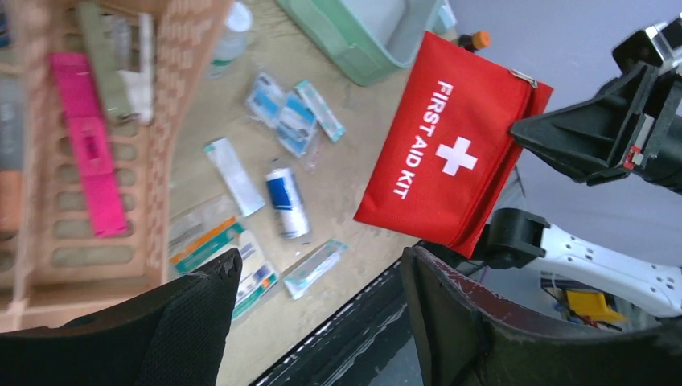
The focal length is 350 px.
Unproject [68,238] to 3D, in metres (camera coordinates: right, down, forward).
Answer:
(-0.236, 0.036, 0.290)

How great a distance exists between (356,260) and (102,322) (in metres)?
0.426

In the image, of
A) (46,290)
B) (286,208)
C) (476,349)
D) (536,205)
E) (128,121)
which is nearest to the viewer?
(476,349)

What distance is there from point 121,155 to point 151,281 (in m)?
0.121

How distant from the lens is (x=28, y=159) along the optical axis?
0.247m

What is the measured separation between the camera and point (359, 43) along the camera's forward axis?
0.439m

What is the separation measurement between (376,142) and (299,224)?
201 millimetres

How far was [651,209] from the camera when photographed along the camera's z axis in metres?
0.647

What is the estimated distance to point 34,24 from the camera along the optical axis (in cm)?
20.5

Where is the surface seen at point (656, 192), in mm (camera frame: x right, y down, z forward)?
(575, -7, 633)

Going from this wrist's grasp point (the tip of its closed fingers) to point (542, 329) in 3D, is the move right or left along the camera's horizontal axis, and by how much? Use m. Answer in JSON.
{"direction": "right", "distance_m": 0.045}

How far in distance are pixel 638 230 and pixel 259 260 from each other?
73.5 cm

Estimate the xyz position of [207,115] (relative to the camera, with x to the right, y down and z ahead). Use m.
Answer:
(-0.152, -0.088, 0.376)

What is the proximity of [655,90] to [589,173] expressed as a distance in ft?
0.267

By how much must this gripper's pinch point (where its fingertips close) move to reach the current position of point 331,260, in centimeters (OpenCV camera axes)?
(-1.1, 5.9, 30.5)

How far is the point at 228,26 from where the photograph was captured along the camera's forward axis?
295 mm

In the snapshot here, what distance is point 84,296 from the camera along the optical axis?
0.827 ft

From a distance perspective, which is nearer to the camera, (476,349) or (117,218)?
(476,349)

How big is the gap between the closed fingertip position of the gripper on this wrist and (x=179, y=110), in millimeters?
165

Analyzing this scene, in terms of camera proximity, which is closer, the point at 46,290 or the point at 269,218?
the point at 46,290

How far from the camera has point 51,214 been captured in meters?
0.284

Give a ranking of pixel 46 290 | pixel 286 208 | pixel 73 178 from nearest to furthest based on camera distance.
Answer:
pixel 46 290 < pixel 73 178 < pixel 286 208

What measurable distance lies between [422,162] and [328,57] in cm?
25.6

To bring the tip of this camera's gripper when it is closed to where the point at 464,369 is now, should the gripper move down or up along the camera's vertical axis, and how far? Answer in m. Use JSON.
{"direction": "down", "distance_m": 0.020}

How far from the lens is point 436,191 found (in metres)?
0.322

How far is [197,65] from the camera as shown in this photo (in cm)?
21.1
